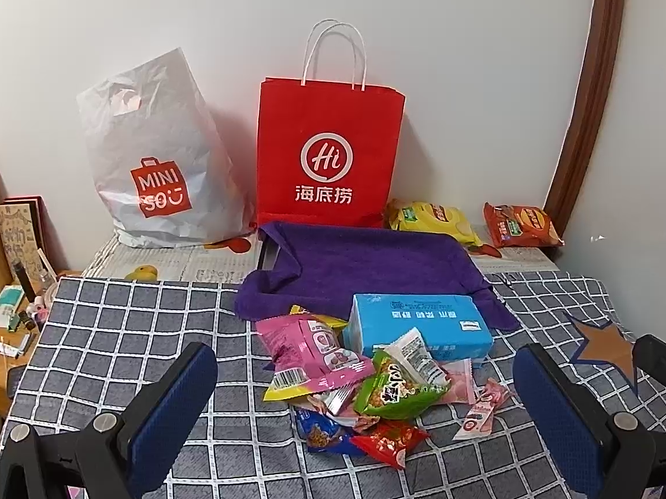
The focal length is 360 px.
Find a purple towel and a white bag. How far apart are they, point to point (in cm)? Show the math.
Purple towel: at (322, 266), depth ~ 55.6 cm
White bag: at (158, 156), depth ~ 45.4 cm
Difference across the image ~ 29.0 cm
Depth difference = 55.6 - 45.4 = 10.2 cm
Distance = sqrt(difference across the image**2 + depth difference**2) = sqrt(29.0**2 + 10.2**2) = 30.7 cm
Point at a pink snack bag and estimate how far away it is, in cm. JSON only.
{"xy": [309, 360], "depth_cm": 30.4}
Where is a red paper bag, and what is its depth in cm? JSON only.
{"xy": [325, 138], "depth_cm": 54.9}
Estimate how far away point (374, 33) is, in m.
0.563
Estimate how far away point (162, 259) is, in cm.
51.2
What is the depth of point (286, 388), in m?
0.306
